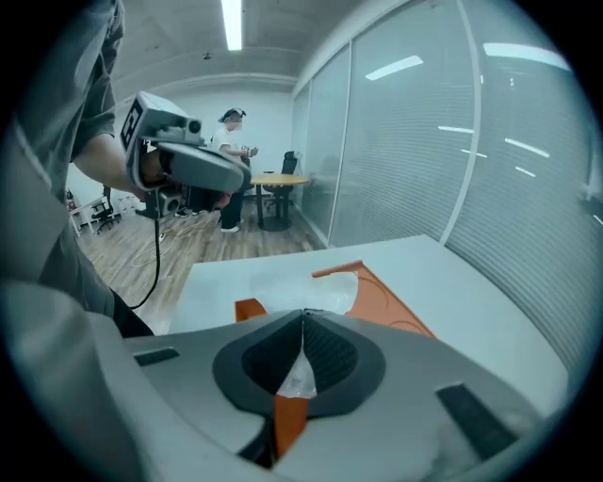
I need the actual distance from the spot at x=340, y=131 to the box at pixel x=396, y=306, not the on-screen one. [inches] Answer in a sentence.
The straight-line distance between the spot at x=340, y=131 and the box at pixel x=396, y=306 is 63.8in.
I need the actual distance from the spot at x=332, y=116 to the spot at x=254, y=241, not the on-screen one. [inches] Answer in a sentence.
The straight-line distance between the spot at x=332, y=116 and the spot at x=254, y=241 is 71.1in.
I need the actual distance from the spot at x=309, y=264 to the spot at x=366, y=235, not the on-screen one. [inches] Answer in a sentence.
The straight-line distance between the spot at x=309, y=264 and the spot at x=366, y=235 is 36.7in.
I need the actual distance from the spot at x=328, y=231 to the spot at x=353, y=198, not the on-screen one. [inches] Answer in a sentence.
The straight-line distance between the spot at x=328, y=231 and the spot at x=353, y=198 is 23.9in.
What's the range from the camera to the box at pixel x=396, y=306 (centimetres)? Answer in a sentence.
From the lens, the box at pixel x=396, y=306 is about 19.3cm away.
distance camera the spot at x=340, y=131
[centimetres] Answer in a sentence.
The camera is separated from the spot at x=340, y=131 by 123.3cm.
